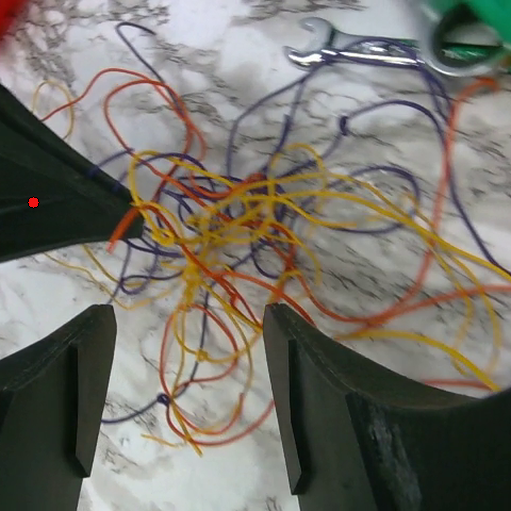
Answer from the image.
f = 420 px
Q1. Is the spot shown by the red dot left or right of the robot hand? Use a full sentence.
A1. To bring the tool in line with the spot shown by the red dot, nudge it left.

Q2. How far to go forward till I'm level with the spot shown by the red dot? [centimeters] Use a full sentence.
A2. To be level with the spot shown by the red dot, the gripper must still advance 4.7 cm.

